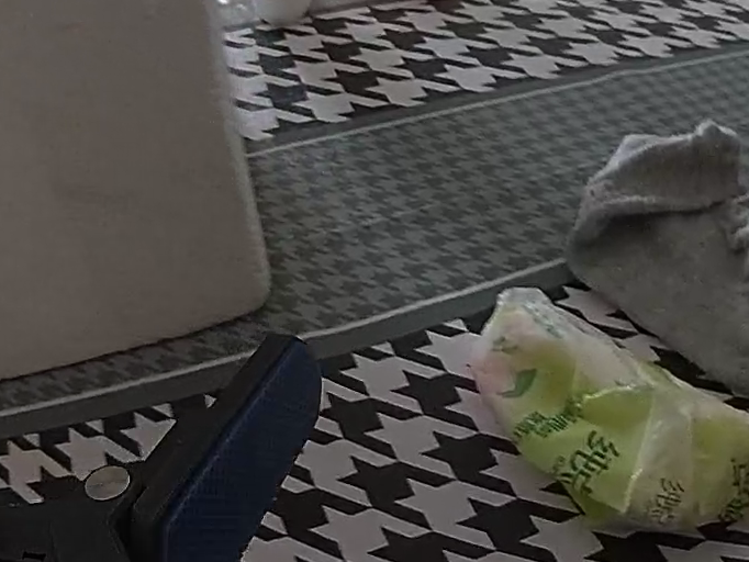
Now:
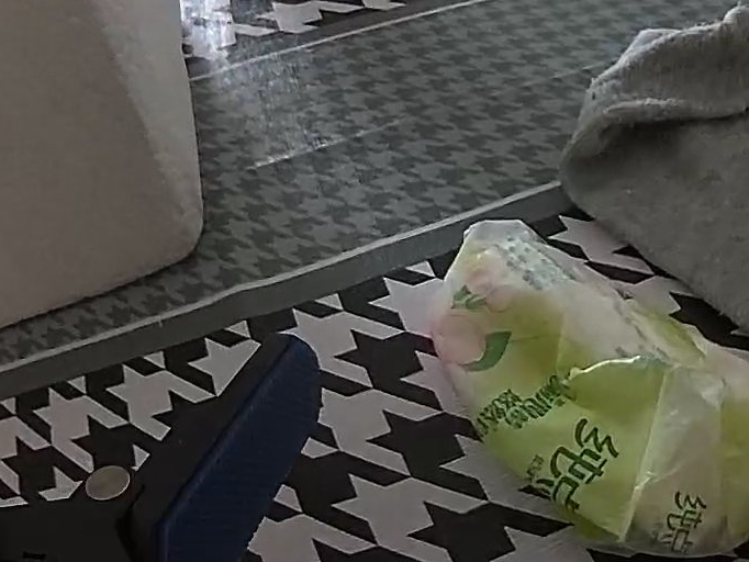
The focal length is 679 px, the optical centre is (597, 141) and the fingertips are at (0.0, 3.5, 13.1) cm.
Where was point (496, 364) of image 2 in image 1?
[526, 393]
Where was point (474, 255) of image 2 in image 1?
[508, 313]
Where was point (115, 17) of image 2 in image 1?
[221, 107]
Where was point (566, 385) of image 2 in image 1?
[579, 407]
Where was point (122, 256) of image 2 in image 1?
[201, 305]
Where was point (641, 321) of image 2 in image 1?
[633, 362]
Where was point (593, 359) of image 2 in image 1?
[599, 388]
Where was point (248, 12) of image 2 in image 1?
[285, 99]
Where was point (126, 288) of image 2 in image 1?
[204, 332]
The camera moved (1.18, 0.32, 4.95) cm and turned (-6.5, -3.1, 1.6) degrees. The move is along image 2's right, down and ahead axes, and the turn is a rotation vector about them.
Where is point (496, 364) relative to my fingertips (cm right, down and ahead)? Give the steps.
Match in image 1: (526, 393)
Lens distortion: small
Corrected for the turn = (526, 393) rotated by (6.5, 3.1, -1.6) degrees = (571, 309)
Parallax in x = 571 - 496 = 75 px
Pixels from centre = 571 - 597 = -26 px
Depth = (focal length * move right - pixels from centre * move ahead) / parallax = (679 * 1.18 - (-26) * 4.95) / 75 = (801.22 - (-128.7)) / 75 = 929.92 / 75 = 12.4 cm
Right of the camera ≈ -1.9 cm
Down from the camera ≈ 4.3 cm
From the fingertips = (right, down, depth) - fingertips = (-1.9, 4.3, 12.4) - (0.0, 3.5, 13.1) = (-1.9, 0.8, -0.7) cm
Between the fingers? yes
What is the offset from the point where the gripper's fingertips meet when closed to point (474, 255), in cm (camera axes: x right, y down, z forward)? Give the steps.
Match in image 1: (508, 313)
Lens distortion: small
Corrected for the turn = (508, 313) rotated by (6.5, 3.1, -1.6) degrees = (550, 234)
Parallax in x = 550 - 474 = 76 px
Pixels from centre = 550 - 597 = -47 px
Depth = (focal length * move right - pixels from centre * move ahead) / parallax = (679 * 1.18 - (-47) * 4.95) / 76 = (801.22 - (-232.65)) / 76 = 1033.87 / 76 = 13.6 cm
Right of the camera = (x - centre x) * depth / focal length = (474 - 597) * 13.6 / 679 = -2.5 cm
Down from the camera = (y - centre y) * depth / focal length = (255 - 141) * 13.6 / 679 = 2.3 cm
From the fingertips = (right, down, depth) - fingertips = (-2.5, 2.3, 13.6) - (0.0, 3.5, 13.1) = (-2.5, -1.2, 0.5) cm
Between the fingers? maybe
